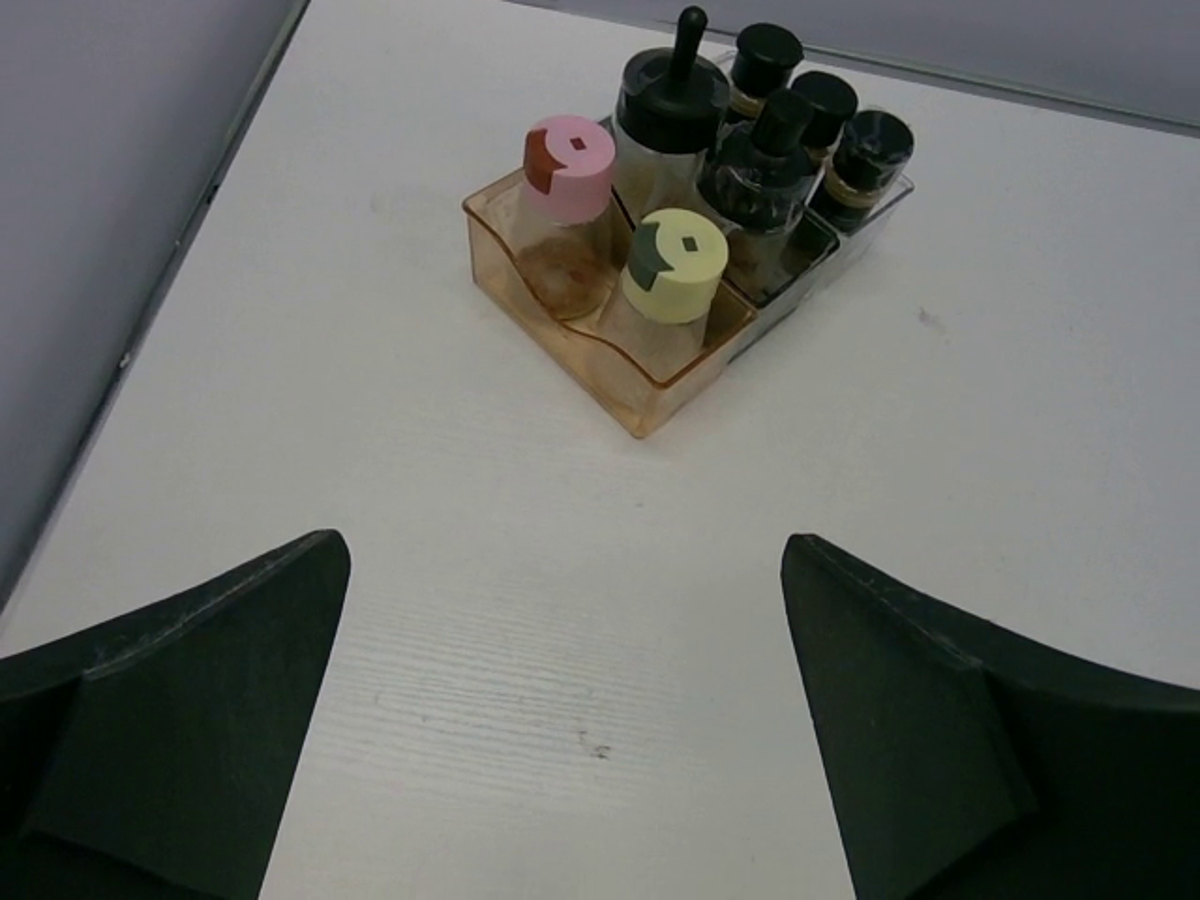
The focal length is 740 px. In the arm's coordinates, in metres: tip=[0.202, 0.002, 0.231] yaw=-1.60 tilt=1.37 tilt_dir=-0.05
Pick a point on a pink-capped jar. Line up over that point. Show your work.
Pink-capped jar: at (559, 239)
Going straight down, the gripper lands at: (524, 716)
Gap right in the image: about 0.004 m
Gap up in the image: about 0.235 m
Image right, in the arm's axes = (cos(yaw), sin(yaw)) = (cos(-1.60), sin(-1.60)) = (-0.029, -1.000)
Image up, in the arm's axes = (-sin(yaw), cos(yaw)) = (1.000, -0.029)
Move = gap right * image right + gap up * image up = 0.004 * (-0.029, -1.000) + 0.235 * (1.000, -0.029) = (0.235, -0.011) m
New position = tip + move = (0.202, 0.002) + (0.235, -0.011) = (0.437, -0.009) m
Length of the move = sqrt(0.235^2 + (-0.011)^2) = 0.235 m
Already lined up (within 0.02 m)? 0.235 >= 0.02, so no
